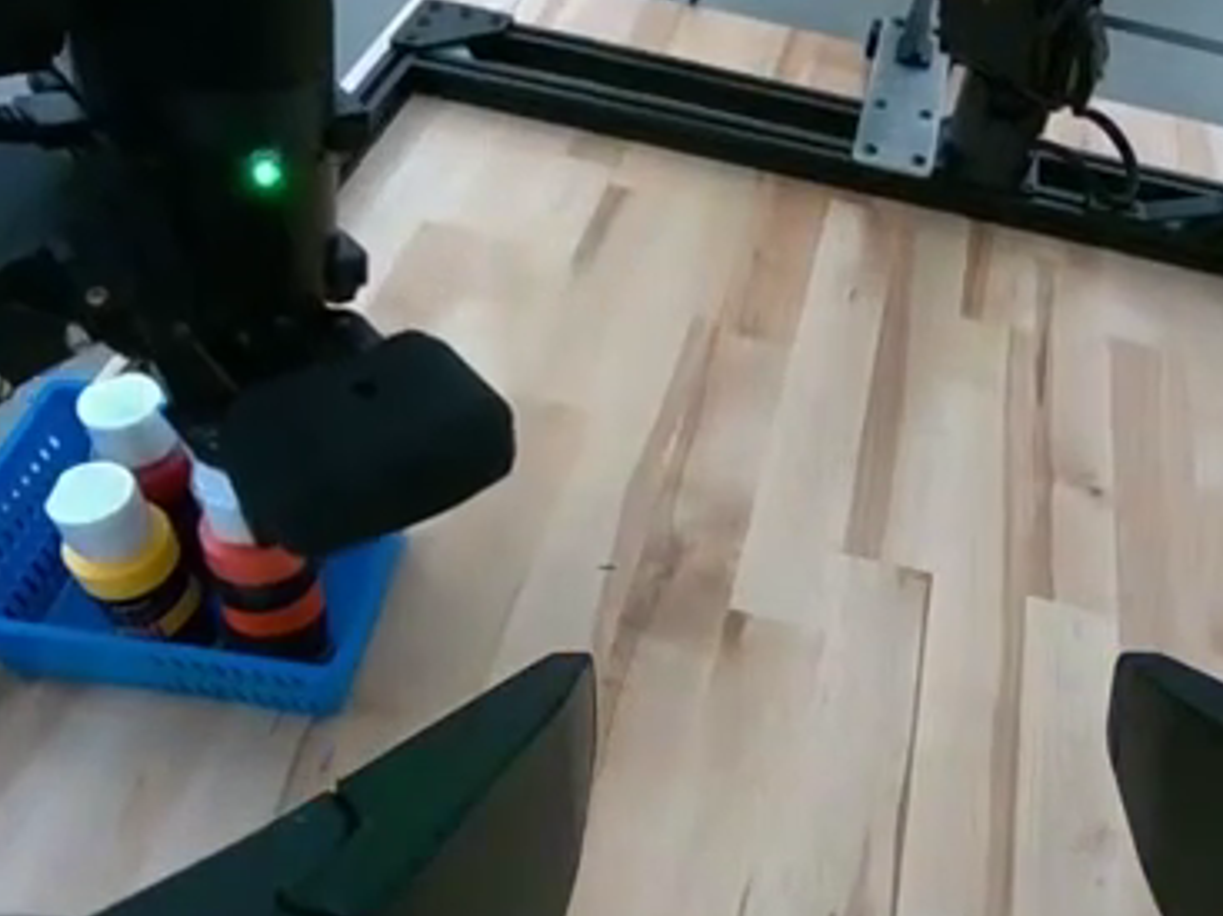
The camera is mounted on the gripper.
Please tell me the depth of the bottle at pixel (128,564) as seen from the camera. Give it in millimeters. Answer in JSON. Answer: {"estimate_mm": 358}
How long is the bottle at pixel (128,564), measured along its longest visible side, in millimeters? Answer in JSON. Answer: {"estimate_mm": 68}
